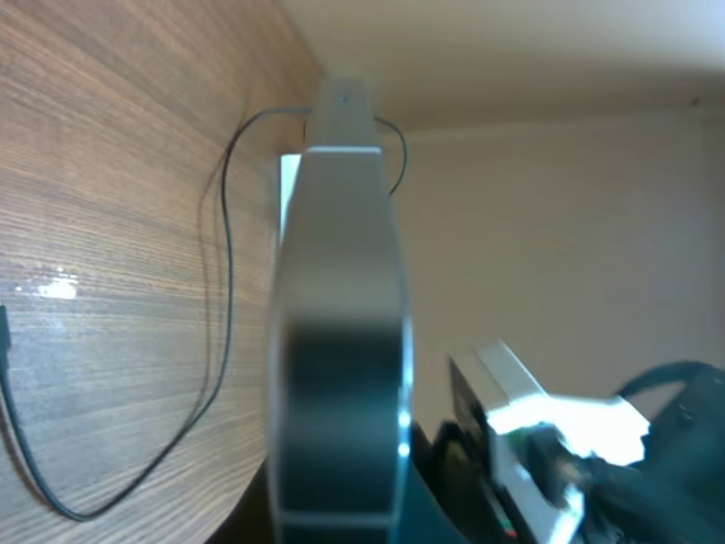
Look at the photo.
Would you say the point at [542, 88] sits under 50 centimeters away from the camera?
No
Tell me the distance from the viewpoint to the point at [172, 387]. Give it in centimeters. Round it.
Approximately 39 centimeters
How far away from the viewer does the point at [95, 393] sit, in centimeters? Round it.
Approximately 31 centimeters
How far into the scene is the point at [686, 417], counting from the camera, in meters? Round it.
Approximately 0.20 meters
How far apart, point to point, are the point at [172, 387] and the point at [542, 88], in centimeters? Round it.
Approximately 79 centimeters
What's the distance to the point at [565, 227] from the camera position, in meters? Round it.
Approximately 0.95 meters
